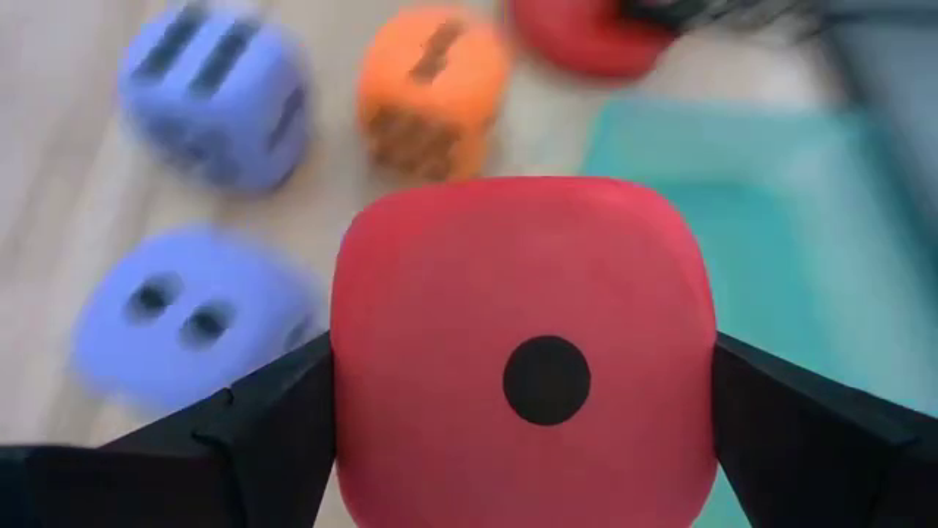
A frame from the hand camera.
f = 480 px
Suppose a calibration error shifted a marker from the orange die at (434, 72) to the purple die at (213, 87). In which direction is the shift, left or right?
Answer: left
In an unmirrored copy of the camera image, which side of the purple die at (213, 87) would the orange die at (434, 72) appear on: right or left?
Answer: right
